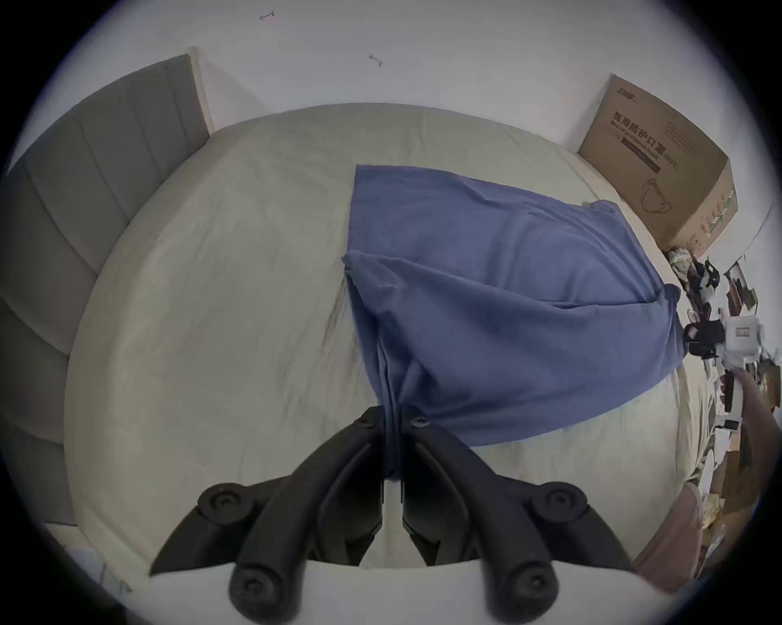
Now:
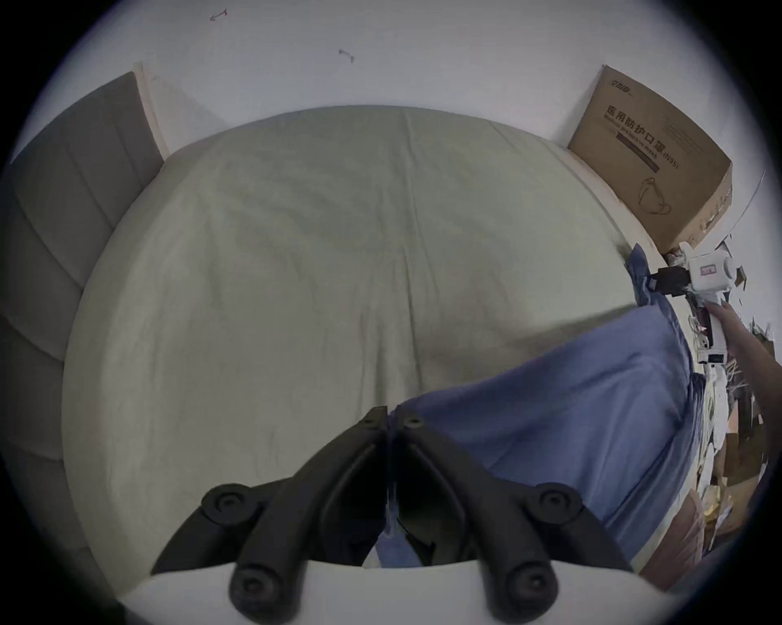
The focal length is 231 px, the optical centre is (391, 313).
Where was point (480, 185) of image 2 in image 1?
[472, 163]
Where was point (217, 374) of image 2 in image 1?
[252, 249]
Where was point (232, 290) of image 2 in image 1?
[274, 206]
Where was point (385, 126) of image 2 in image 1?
[404, 120]
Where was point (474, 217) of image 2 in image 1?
[460, 179]
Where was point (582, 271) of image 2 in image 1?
[555, 227]
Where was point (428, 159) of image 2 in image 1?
[433, 144]
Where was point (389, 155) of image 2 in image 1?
[401, 139]
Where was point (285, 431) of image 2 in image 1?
[293, 279]
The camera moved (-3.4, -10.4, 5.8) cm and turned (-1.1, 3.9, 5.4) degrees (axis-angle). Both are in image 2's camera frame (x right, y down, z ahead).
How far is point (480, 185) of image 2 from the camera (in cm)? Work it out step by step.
In image 1: (472, 163)
Lens distortion: too large to triangulate
Depth ≈ 29.0 cm
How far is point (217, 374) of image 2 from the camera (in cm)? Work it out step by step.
In image 1: (252, 249)
Lens distortion: too large to triangulate
Depth ≈ 14.1 cm
